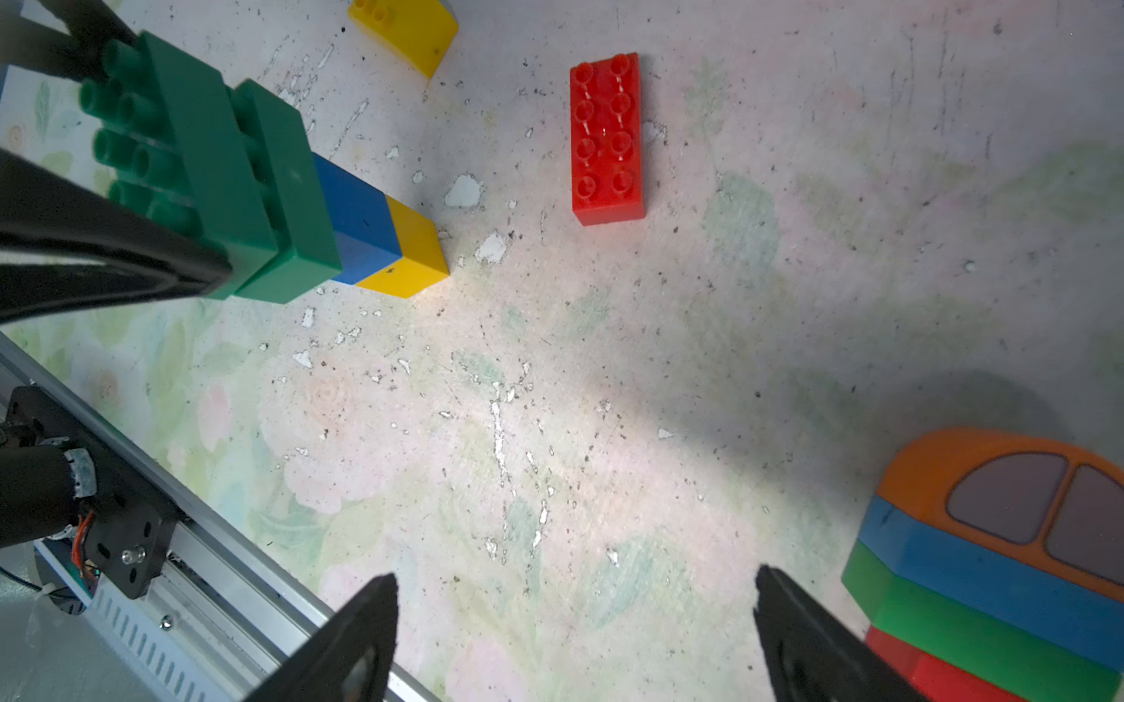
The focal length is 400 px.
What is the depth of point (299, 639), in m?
0.248
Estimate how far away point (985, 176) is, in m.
0.156
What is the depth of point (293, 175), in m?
0.134
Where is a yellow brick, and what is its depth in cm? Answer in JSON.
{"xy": [404, 279], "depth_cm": 20.6}
